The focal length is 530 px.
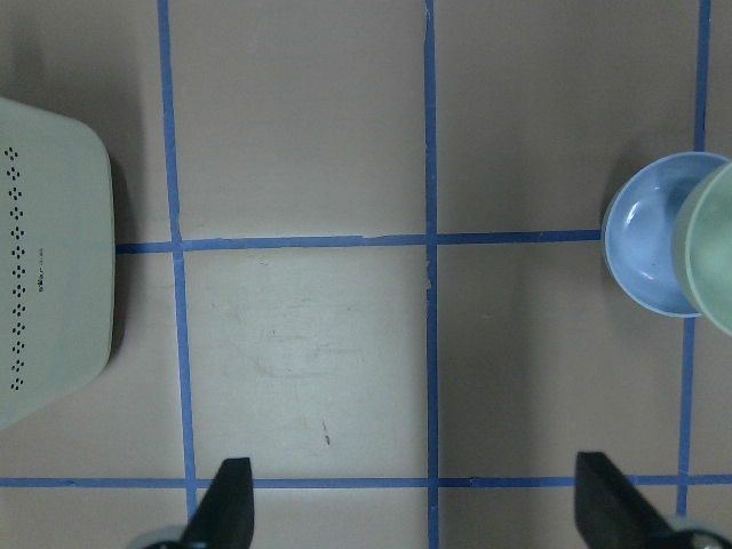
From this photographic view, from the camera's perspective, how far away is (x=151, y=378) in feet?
1.72

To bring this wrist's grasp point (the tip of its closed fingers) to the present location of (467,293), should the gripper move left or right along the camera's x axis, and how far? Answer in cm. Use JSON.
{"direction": "right", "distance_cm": 8.1}

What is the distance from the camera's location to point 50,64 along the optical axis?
493 millimetres

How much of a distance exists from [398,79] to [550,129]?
0.15 m

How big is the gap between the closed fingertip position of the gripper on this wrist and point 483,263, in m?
0.36

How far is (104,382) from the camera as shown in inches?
20.76

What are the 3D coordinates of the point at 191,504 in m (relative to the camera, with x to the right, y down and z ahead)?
(-0.180, 0.232, 0.538)

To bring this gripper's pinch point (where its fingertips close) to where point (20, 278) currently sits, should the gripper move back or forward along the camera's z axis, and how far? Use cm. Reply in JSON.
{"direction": "forward", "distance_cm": 21.7}

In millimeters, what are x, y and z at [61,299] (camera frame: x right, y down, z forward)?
(-246, 18, 424)

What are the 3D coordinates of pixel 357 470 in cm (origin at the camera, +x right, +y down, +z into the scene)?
(-1.2, 19.3, 52.6)

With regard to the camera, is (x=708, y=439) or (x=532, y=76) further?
(x=708, y=439)

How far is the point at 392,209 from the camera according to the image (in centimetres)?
49.7

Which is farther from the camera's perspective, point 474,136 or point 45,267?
point 474,136

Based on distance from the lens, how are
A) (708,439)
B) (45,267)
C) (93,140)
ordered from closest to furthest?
(45,267), (93,140), (708,439)

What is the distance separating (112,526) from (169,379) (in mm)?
171

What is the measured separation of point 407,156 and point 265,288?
0.603 ft

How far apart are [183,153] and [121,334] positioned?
0.19 metres

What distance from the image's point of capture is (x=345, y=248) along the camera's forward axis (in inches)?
19.79

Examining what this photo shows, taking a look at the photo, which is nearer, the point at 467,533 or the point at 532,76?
the point at 532,76

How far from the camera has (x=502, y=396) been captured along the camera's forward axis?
0.51 m

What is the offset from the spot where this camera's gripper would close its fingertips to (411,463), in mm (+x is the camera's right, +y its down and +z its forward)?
(29, 127, 364)

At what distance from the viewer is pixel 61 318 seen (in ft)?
1.40

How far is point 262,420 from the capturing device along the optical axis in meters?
0.53

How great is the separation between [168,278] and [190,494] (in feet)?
0.72

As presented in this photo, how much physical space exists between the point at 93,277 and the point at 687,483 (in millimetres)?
590

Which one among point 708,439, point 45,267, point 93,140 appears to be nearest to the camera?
point 45,267

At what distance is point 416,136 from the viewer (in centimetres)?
48.8
